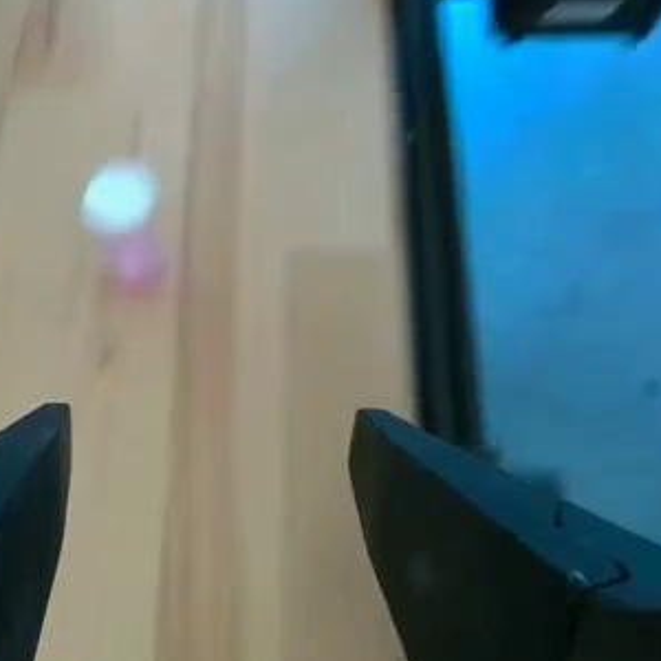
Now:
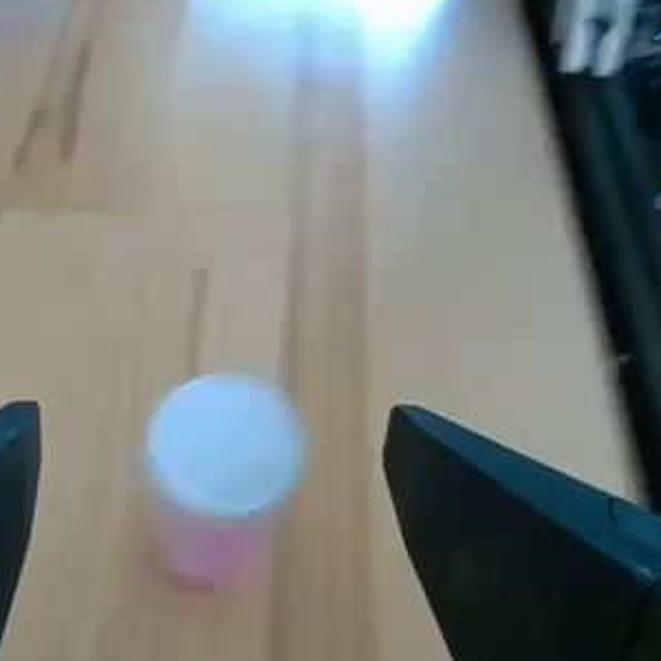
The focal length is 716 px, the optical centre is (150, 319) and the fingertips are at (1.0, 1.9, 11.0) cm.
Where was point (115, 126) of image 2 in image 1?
[80, 17]
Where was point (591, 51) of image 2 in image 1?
out of view
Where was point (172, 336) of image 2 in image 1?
[121, 161]
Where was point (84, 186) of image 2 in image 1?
[61, 66]
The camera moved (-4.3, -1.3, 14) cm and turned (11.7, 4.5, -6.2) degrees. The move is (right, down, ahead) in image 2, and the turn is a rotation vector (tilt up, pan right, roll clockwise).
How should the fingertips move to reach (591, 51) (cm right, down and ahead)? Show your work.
Same point in image 1: out of view, so can't triangulate
Depth by eye ≈ 27.4 cm
Right of the camera ≈ 17.1 cm
Down from the camera ≈ -10.4 cm
From the fingertips = (right, down, depth) - fingertips = (17.1, -10.4, 27.4) - (1.0, 1.9, 11.0) = (16.1, -12.3, 16.4) cm
If I closed now, would that point be between the fingertips? no
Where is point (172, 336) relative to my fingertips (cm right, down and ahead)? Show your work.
Same point in image 1: (121, 161)
Lens distortion: small
With the camera's turn undone = (121, 161) rotated by (-11.7, -4.5, 6.2) degrees = (75, 304)
Disparity in x = 75 - 172 = -97 px
Pixels from centre = 75 - 150 = -75 px
Depth = (focal length * move right - pixels from centre * move ahead) / disparity = (716 * (-4.3) - (-75) * 14) / (-97) = (-3078.8 - (-1050)) / (-97) = -2028.8 / (-97) = 20.9 cm
Right of the camera = (x - centre x) * depth / focal length = (172 - 150) * 20.9 / 716 = 0.6 cm
Down from the camera = (y - centre y) * depth / focal length = (336 - 319) * 20.9 / 716 = 0.5 cm
From the fingertips = (right, down, depth) - fingertips = (0.6, 0.5, 20.9) - (1.0, 1.9, 11.0) = (-0.4, -1.4, 9.9) cm
If I closed now, would that point be between the fingertips? no
